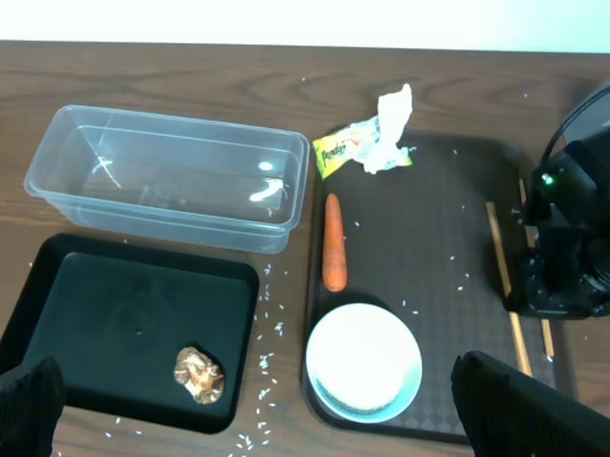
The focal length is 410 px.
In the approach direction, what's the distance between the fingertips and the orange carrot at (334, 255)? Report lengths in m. 0.363 m in the pointing direction.
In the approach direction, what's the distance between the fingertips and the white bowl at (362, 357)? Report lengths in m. 0.278 m in the pointing direction.
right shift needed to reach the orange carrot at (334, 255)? yes
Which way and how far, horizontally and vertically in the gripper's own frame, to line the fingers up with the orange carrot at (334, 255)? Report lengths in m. Go 0.090 m to the right and 0.177 m down.
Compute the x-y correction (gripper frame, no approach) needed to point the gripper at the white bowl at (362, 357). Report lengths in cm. To line the gripper up with the white bowl at (362, 357) in its own frame, it should move 11.4 cm to the right and 25.8 cm down.
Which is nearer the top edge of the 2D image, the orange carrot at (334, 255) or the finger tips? The orange carrot at (334, 255) is nearer the top of the 2D image than the finger tips.
